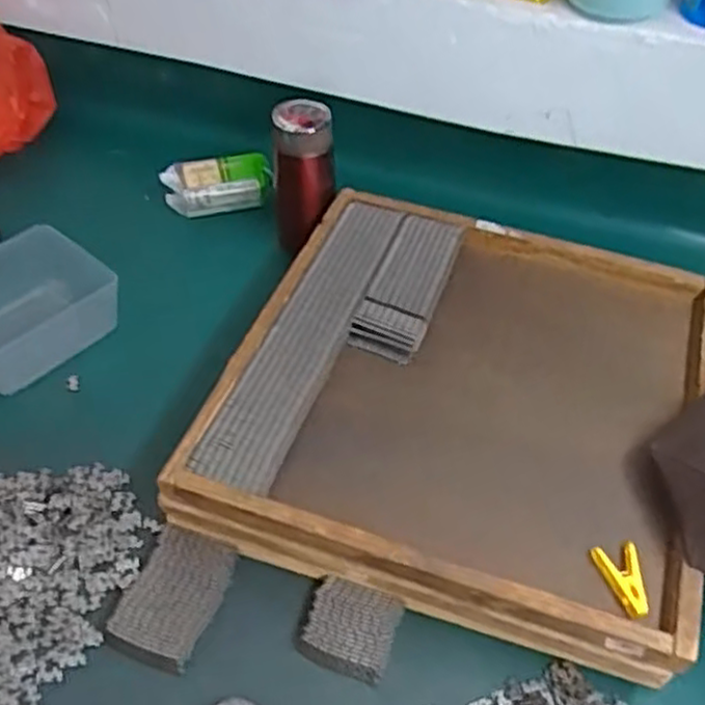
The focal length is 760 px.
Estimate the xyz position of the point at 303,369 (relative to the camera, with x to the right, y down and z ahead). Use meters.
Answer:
(-0.042, 0.014, 0.652)

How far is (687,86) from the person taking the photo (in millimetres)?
797

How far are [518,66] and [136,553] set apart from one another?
0.65 meters

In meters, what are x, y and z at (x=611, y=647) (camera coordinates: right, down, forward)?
(0.176, 0.200, 0.502)

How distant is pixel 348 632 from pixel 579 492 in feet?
0.70

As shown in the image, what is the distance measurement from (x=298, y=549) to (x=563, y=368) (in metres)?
0.30

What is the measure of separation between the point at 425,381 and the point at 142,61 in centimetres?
66.6

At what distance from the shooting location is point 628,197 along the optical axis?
0.93 meters

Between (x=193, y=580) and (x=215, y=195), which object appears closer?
(x=193, y=580)

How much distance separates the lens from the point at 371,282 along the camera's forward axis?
735mm

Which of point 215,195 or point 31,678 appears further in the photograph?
point 215,195

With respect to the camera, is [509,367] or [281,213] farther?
[281,213]

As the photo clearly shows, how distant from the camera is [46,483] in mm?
652

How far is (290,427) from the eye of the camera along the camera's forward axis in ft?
2.00

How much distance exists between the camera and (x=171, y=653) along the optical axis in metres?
0.55

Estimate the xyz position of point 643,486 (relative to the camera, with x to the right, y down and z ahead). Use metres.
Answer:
(0.235, 0.108, 0.600)

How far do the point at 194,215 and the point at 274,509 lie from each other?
49.9 cm

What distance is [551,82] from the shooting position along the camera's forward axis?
84.6 cm

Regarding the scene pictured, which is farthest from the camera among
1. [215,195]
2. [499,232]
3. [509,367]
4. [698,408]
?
[215,195]

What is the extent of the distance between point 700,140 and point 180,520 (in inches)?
27.25

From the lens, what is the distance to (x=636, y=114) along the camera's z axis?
85.0cm

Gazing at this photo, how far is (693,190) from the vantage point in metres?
0.90

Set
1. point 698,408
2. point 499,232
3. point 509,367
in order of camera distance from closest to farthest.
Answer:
point 698,408
point 509,367
point 499,232
